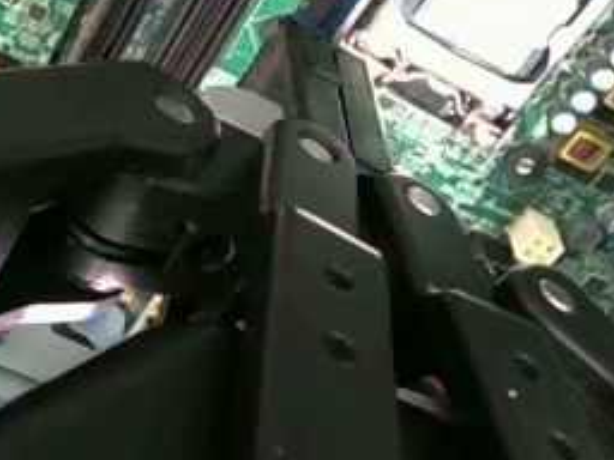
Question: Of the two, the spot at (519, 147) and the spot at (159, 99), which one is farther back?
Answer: the spot at (519, 147)

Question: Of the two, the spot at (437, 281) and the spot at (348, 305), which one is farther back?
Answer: the spot at (437, 281)

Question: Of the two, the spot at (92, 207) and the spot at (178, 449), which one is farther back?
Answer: the spot at (92, 207)

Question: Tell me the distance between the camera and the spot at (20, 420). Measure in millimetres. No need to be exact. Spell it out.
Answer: seventy millimetres

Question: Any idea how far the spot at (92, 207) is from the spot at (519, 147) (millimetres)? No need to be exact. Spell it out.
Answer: one hundred seventy-two millimetres

